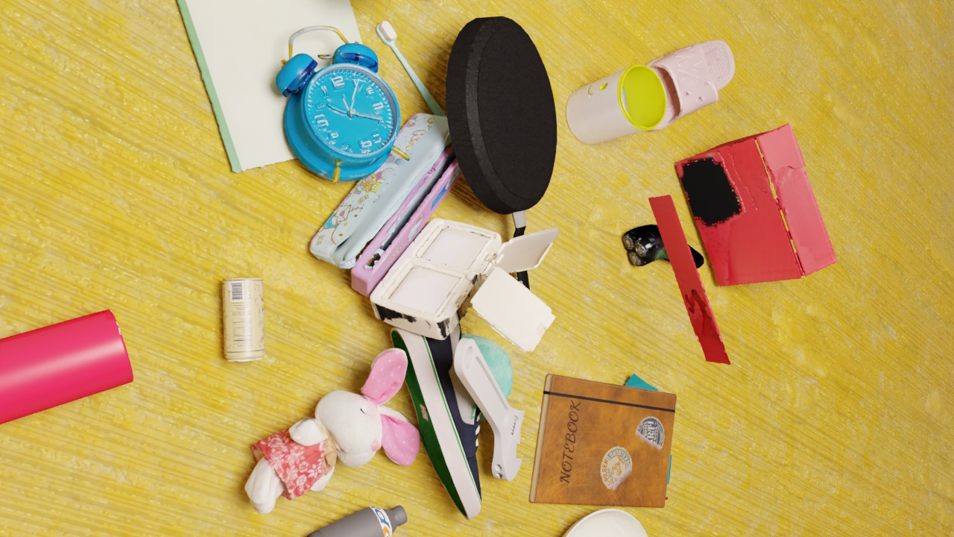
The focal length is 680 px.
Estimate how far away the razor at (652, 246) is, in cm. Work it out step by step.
Edge pixels: (627, 256), (703, 257)
Physical span across the line of sight ≈ 11.0 cm
Span in the image = √((703 - 627)² + (257 - 256)²) = 76 px
Depth = focal length × physical span / span in the image = 680 × 11.0 / 76 = 98.4 cm
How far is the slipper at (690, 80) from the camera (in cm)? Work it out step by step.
Edge pixels: (724, 42), (655, 128)
Physical span across the line of sight ≈ 16.4 cm
Span in the image = √((724 - 655)² + (128 - 42)²) = 110 px
Depth = focal length × physical span / span in the image = 680 × 16.4 / 110 = 101.4 cm
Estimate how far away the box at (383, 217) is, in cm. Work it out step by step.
Edge pixels: (445, 117), (328, 263)
Physical span across the line of sight ≈ 20.4 cm
Span in the image = √((445 - 328)² + (263 - 117)²) = 187 px
Depth = focal length × physical span / span in the image = 680 × 20.4 / 187 = 74.2 cm
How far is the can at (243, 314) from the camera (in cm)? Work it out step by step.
Edge pixels: (242, 277), (244, 361)
Physical span across the line of sight ≈ 8.2 cm
Span in the image = √((244 - 242)² + (361 - 277)²) = 84 px
Depth = focal length × physical span / span in the image = 680 × 8.2 / 84 = 66.4 cm
